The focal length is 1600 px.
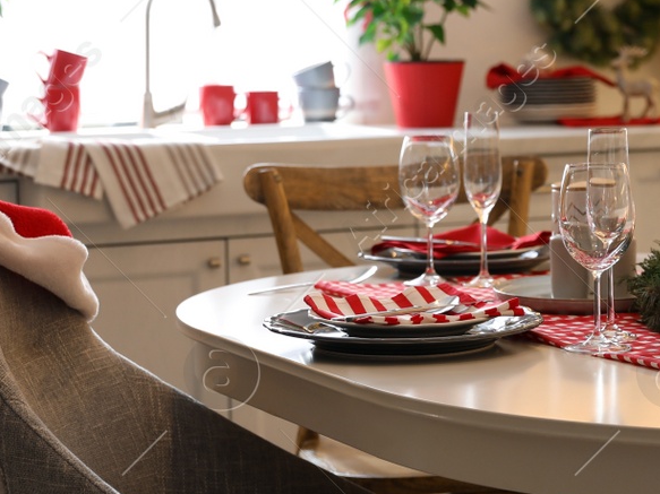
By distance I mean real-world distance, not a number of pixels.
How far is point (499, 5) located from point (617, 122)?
19.2 inches

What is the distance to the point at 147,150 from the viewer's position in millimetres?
3073

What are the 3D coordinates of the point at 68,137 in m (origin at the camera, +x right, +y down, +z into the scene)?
(-0.53, -0.22, 3.28)

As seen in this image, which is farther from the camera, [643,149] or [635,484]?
[643,149]

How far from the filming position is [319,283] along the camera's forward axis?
215cm

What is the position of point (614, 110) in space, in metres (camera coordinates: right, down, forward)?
(0.72, -0.34, 3.98)

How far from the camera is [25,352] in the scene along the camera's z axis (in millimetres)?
1750

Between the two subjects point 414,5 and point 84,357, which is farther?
point 414,5

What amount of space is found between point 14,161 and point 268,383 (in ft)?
4.79

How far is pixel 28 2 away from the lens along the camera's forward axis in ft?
11.9

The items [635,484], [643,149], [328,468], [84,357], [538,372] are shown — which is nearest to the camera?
[635,484]

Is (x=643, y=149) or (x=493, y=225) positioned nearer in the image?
(x=493, y=225)

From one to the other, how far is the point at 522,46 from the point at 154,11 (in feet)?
3.08

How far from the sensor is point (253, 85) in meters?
3.83

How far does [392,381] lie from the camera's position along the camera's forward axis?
154cm

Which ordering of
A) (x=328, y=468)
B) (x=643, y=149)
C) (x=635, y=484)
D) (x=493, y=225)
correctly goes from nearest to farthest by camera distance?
1. (x=635, y=484)
2. (x=328, y=468)
3. (x=493, y=225)
4. (x=643, y=149)

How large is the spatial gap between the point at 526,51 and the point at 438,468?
106 inches

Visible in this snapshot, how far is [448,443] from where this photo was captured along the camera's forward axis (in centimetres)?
144

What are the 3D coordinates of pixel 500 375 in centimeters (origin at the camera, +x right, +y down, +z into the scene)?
(17, 12, 155)

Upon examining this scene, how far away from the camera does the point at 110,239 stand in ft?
10.2

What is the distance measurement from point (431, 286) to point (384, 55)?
207cm

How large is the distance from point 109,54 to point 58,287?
2.03 metres

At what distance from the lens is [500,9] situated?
13.1 ft
